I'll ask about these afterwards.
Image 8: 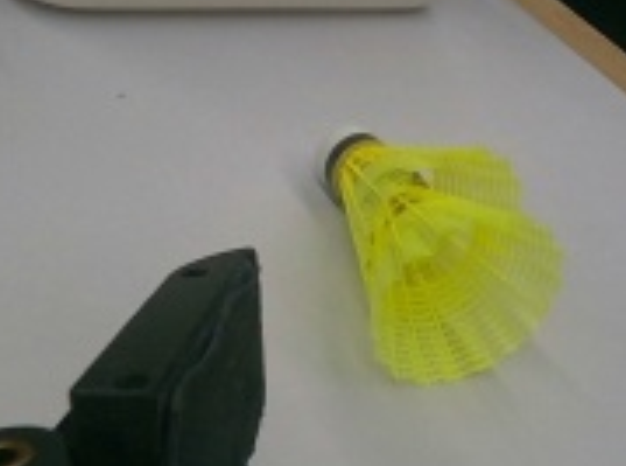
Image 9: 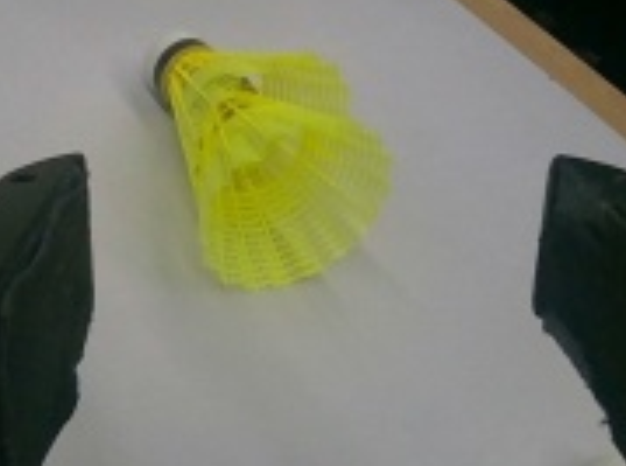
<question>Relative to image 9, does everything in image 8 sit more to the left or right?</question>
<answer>right</answer>
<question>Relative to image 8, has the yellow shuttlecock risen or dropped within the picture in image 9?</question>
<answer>risen</answer>
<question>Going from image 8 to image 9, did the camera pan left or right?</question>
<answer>right</answer>
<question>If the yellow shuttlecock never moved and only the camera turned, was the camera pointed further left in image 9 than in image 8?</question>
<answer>no</answer>
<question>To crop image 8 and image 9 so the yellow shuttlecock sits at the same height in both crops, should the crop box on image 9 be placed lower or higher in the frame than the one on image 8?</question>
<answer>higher</answer>
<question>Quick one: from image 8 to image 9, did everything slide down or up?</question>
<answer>up</answer>
